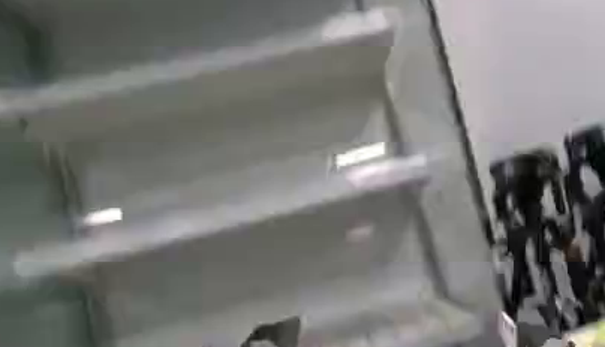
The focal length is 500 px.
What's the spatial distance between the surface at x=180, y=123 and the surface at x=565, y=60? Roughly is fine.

133 cm

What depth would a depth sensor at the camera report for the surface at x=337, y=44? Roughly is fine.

118 cm

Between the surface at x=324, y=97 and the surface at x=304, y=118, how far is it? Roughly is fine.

9 cm

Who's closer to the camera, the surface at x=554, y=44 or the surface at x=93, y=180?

the surface at x=93, y=180

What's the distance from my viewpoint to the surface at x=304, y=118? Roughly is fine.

149 cm

